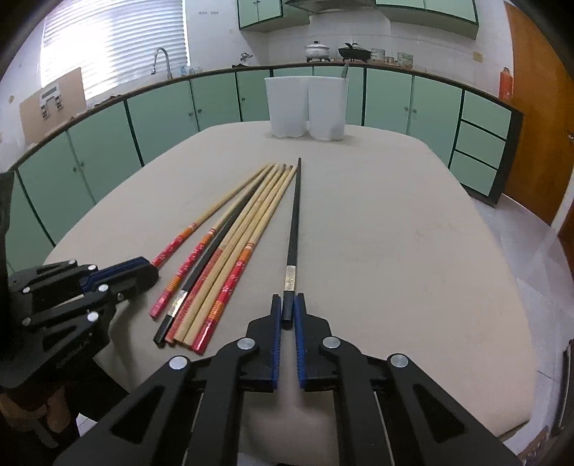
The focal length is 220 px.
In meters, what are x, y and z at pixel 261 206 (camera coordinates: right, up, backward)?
(-0.023, 0.034, -0.200)

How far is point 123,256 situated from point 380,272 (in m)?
0.224

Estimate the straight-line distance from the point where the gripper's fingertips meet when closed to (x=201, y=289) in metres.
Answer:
0.057

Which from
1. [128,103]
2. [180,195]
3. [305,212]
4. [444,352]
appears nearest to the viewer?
[444,352]

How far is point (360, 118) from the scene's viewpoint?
146.6 centimetres

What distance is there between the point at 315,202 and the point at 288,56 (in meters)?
2.748

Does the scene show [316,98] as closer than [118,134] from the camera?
Yes

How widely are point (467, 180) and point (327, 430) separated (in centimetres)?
176.2

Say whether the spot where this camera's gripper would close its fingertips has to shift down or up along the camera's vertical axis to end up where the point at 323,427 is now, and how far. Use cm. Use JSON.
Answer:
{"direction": "down", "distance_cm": 5.0}

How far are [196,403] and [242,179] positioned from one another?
0.243 metres

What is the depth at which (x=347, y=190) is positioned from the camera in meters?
0.227

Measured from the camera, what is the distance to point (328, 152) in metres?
0.317

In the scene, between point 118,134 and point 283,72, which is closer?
point 118,134

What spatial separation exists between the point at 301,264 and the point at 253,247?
0.039 meters

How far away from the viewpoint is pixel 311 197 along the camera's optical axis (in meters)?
0.217

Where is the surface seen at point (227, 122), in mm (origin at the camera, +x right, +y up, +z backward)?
(-495, 1013, -1593)

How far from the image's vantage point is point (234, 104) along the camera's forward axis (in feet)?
5.111

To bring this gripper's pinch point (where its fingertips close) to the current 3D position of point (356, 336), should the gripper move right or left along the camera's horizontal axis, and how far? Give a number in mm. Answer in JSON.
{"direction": "right", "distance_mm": 37}

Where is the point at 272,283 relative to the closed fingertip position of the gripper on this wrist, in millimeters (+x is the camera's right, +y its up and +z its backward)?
(-11, 10, -13)

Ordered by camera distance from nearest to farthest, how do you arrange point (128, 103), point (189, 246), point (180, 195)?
1. point (189, 246)
2. point (180, 195)
3. point (128, 103)

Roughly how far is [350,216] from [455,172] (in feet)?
5.270

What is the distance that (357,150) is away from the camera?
32.7 centimetres

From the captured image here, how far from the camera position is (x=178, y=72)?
4.615ft

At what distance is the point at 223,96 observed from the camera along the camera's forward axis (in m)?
1.436

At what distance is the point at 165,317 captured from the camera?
0.118m

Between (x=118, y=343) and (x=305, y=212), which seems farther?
(x=305, y=212)

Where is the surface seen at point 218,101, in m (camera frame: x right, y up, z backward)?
(-0.544, 1.129, -1.419)
